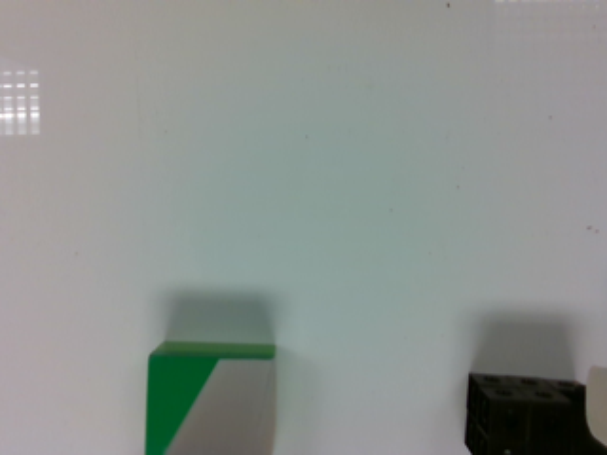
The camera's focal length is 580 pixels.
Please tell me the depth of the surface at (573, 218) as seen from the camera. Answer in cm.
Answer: about 30.5 cm
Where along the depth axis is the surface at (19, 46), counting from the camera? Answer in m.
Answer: about 0.303 m
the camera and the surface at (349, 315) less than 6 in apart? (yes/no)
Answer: no
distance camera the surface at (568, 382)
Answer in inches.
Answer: about 12.0 in
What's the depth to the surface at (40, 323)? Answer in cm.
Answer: about 30.8 cm
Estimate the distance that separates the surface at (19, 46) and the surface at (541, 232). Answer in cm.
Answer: about 28.7 cm
